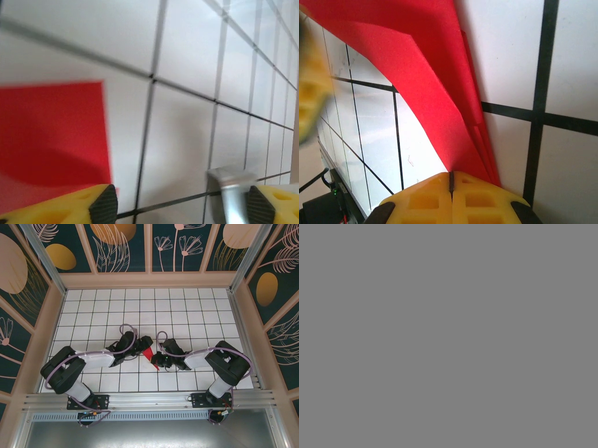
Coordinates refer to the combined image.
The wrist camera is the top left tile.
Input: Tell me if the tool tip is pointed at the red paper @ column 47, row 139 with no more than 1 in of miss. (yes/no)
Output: No
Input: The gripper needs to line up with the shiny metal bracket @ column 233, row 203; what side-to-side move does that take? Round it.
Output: Just about 0.03 m right.
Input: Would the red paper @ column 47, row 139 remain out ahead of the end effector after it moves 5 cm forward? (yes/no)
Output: No
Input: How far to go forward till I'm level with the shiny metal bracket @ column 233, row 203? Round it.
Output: Estimated 0.03 m.
